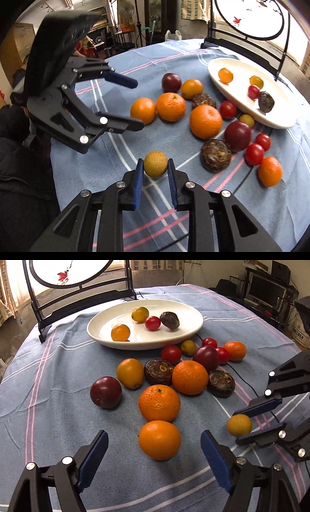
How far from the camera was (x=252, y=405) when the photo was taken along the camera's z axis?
121 mm

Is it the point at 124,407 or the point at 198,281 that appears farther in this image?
the point at 198,281

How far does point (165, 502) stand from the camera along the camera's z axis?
0.312 ft

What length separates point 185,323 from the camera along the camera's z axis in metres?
0.297

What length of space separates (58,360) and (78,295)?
1002 millimetres

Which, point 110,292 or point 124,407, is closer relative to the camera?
point 124,407

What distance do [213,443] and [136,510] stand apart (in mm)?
93

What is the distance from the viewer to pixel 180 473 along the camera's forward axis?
0.115m

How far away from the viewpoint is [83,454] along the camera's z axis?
0.243 feet

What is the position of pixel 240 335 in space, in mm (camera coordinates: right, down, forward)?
(217, -132, 294)

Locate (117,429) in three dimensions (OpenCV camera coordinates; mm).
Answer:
(-42, 48, 149)

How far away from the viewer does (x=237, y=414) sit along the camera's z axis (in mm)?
131

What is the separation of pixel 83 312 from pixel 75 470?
53.1 centimetres

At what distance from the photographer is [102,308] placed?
0.445 metres

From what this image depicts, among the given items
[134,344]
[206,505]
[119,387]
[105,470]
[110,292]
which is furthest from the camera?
[110,292]

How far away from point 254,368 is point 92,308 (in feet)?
1.821

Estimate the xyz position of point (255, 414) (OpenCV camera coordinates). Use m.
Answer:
(0.106, 0.028, 0.120)

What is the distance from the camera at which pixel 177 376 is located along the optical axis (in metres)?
0.163

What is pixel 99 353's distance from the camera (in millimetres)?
247

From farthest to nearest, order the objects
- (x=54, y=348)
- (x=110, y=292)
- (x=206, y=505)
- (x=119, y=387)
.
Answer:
1. (x=110, y=292)
2. (x=54, y=348)
3. (x=119, y=387)
4. (x=206, y=505)

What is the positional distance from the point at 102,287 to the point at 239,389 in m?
1.182

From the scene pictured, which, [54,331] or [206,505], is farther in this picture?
[54,331]

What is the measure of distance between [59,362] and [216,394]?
27.2 centimetres
